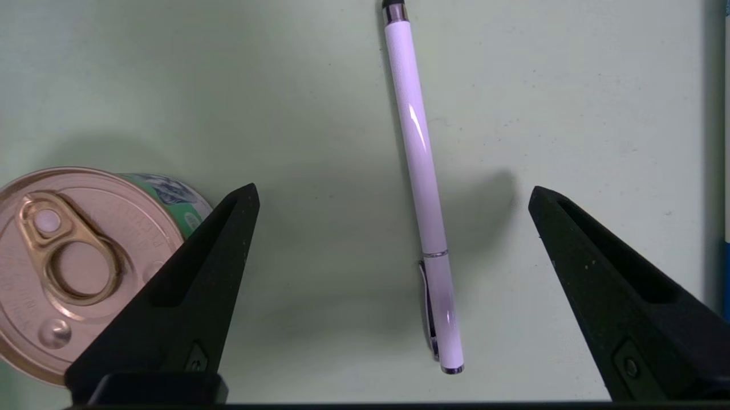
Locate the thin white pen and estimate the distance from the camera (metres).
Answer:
(423, 188), 0.133 metres

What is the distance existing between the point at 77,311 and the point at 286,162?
0.079m

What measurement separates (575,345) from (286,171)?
133 mm

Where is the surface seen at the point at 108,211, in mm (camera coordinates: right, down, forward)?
(-74, 1, 105)

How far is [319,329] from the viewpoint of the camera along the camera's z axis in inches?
5.70

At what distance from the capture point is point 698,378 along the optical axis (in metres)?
0.061

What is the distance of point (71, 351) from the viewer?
108 mm

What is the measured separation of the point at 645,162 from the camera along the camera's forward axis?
5.43 inches

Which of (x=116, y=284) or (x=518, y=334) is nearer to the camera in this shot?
(x=116, y=284)

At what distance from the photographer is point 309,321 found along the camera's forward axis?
14.4cm

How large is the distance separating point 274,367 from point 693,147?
18.2 centimetres

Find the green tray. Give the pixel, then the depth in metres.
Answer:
(286, 86), 0.135 metres

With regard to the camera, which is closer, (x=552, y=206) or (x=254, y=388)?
(x=552, y=206)

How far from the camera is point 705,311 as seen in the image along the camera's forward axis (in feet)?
0.234

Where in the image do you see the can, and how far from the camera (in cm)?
(74,267), 10.7 cm

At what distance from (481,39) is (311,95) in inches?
2.56

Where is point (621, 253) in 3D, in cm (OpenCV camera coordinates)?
(6.1, 1.1, 8.6)

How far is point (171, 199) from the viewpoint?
4.54 inches

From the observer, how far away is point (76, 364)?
0.062m
